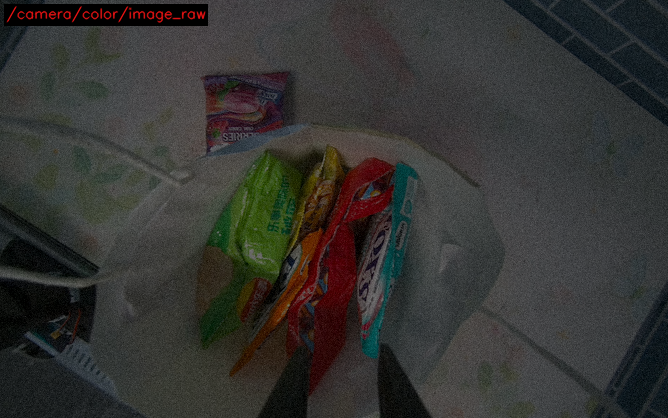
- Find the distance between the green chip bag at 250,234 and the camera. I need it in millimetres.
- 212 millimetres
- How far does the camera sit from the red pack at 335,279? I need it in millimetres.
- 204 millimetres
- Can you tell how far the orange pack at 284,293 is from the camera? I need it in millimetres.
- 208 millimetres
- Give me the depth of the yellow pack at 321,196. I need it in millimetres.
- 248 millimetres
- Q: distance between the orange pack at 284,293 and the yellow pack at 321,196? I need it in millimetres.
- 95 millimetres
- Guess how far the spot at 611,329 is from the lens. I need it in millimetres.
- 406 millimetres
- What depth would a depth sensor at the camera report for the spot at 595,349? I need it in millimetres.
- 404 millimetres
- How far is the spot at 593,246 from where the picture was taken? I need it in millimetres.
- 410 millimetres
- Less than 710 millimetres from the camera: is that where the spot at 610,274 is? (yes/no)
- Yes
